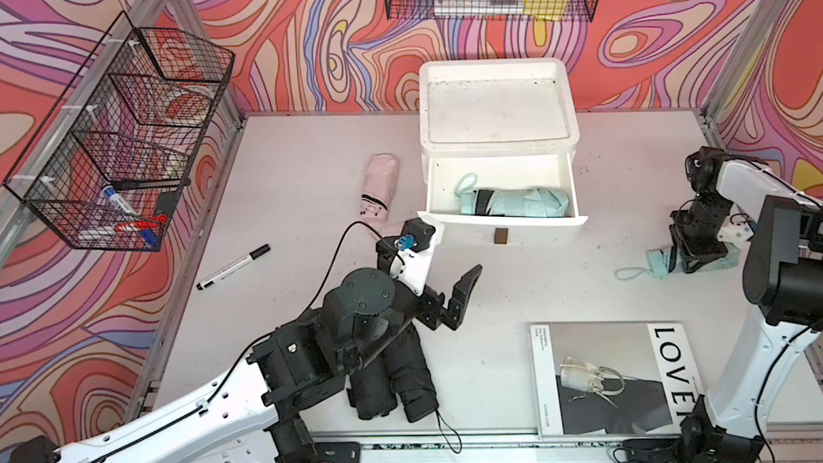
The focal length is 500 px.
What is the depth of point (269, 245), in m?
0.991
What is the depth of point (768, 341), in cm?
57.3
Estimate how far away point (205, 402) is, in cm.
47.6
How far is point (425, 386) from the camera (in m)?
0.800
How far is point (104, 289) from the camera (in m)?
0.812
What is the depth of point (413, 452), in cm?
77.8
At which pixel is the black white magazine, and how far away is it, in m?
(589, 379), 0.797 m
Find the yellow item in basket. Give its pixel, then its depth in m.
(541, 1), 0.924 m
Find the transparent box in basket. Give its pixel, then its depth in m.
(450, 4), 0.834 m
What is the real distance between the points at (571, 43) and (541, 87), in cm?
25.1
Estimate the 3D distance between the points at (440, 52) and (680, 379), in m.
0.792
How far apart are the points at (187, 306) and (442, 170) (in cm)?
53.6
